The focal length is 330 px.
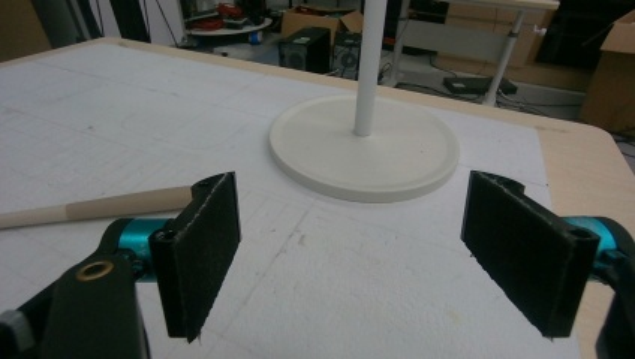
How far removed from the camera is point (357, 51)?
1.78 m

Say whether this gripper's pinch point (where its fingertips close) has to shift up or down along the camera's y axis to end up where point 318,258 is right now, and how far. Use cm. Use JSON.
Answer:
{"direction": "down", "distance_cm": 5.2}

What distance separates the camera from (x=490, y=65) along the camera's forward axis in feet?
7.34

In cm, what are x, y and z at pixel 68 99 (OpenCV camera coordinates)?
(-34.2, -10.9, 44.3)

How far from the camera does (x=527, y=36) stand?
83.42 inches

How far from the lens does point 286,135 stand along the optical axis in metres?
0.36

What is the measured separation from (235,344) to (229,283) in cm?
4.3

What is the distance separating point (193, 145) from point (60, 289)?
0.32 meters

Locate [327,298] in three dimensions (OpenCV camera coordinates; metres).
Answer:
(0.006, 0.079, 0.215)

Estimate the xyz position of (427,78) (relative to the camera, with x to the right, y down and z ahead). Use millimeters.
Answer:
(789, -721, 2326)

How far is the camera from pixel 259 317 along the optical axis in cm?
20.3

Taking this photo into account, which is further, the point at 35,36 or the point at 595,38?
the point at 595,38

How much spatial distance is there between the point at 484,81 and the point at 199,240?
2.41 m

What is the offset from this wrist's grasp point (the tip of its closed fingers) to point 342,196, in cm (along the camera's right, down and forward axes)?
(1.3, 0.9, 18.0)

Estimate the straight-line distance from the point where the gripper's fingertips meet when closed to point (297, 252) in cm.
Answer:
14.3

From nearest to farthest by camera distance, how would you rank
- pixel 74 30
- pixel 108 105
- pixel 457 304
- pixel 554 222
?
pixel 554 222
pixel 457 304
pixel 108 105
pixel 74 30

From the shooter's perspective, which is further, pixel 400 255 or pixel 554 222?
pixel 400 255

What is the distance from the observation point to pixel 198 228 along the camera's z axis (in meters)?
0.07

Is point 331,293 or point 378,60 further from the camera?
point 378,60

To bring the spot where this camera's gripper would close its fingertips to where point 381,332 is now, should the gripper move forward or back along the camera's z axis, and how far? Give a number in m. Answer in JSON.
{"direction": "forward", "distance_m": 0.085}

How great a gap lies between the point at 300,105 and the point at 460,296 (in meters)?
0.29

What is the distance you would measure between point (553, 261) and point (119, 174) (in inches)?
13.62

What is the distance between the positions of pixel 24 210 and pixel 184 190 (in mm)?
137

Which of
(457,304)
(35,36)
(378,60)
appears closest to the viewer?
(457,304)

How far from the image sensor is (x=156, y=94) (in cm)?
46.2

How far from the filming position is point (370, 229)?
0.869 feet

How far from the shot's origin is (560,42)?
2.10m
